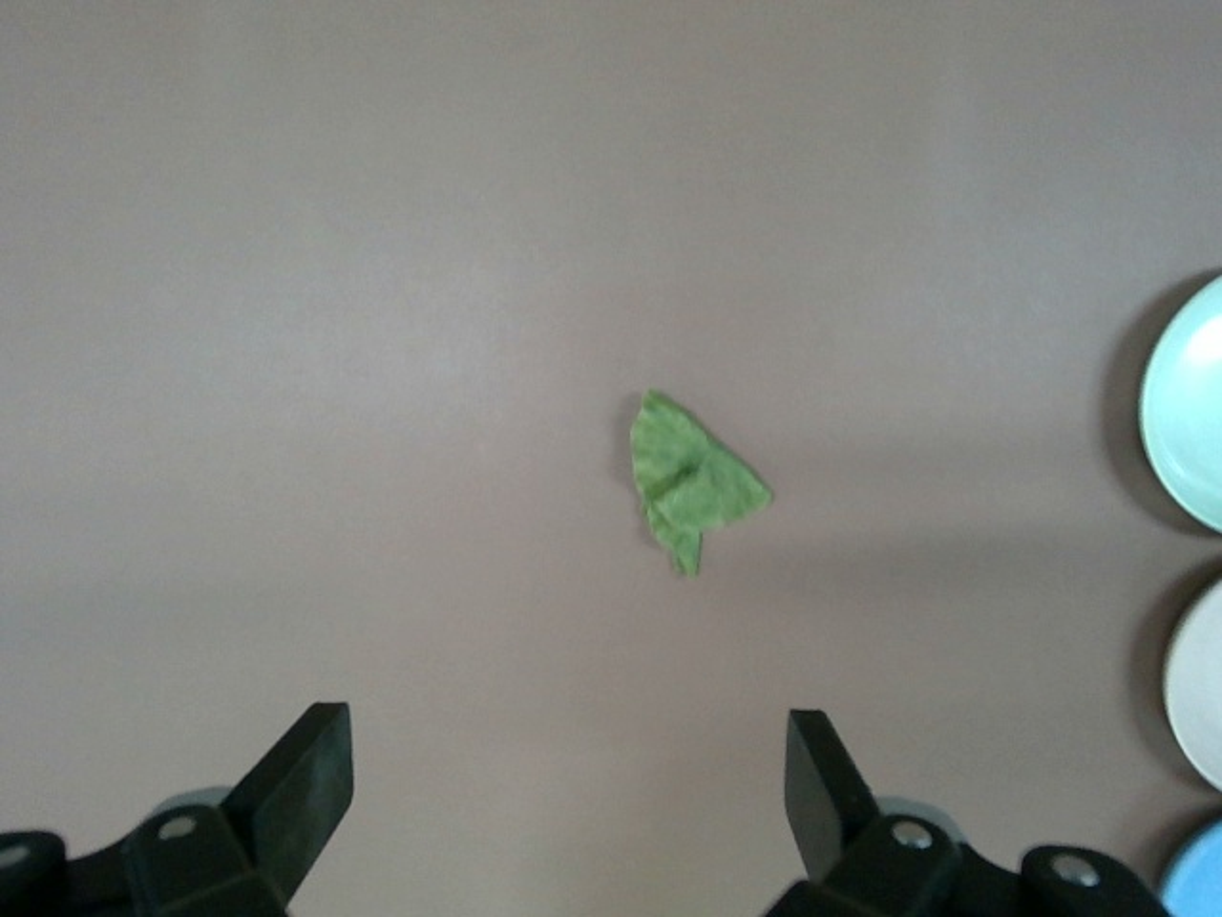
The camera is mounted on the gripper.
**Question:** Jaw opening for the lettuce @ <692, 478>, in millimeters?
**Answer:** In reality, the lettuce @ <692, 478> is 98 millimeters wide.

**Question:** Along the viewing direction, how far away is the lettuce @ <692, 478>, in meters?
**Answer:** The z-distance from the camera to the lettuce @ <692, 478> is 0.55 meters.

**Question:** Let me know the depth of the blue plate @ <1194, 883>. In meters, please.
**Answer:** In this image, the depth of the blue plate @ <1194, 883> is roughly 0.56 meters.

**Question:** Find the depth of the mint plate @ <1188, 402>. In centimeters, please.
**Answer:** Along the camera's viewing axis, the mint plate @ <1188, 402> is 53 centimeters out.

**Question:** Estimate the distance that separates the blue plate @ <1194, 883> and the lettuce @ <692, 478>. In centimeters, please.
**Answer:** The distance from the blue plate @ <1194, 883> to the lettuce @ <692, 478> is 49 centimeters.

